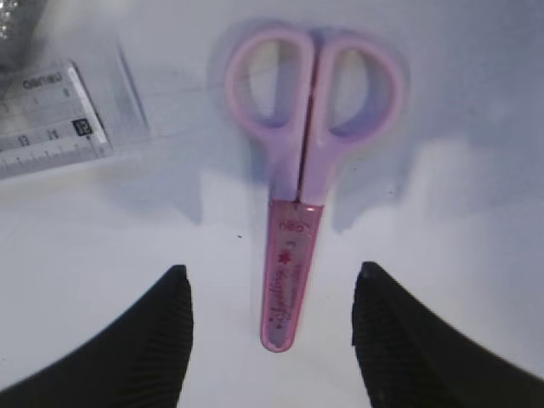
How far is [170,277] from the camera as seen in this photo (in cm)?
10.5

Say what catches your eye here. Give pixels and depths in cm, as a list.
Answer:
- ruler (47, 119): 12.6 cm

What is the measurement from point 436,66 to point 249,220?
0.078m

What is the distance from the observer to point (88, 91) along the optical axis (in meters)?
0.135

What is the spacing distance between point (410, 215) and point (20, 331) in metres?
0.171

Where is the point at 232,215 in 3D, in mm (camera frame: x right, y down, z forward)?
(-15, 10, 150)

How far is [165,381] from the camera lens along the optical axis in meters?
0.093

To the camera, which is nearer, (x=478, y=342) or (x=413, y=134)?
(x=413, y=134)

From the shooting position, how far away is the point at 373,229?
0.147 m

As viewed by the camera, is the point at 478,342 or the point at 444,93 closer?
the point at 444,93

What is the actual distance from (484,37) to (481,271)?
0.080 metres

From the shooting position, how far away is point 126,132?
0.140 metres

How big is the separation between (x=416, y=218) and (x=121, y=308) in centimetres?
12.2

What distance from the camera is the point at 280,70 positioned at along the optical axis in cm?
12.7

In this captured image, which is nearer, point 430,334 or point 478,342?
point 430,334

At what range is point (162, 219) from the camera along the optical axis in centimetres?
15.3

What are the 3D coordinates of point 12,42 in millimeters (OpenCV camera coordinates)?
(-77, -43, 124)

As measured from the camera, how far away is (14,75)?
0.408 feet
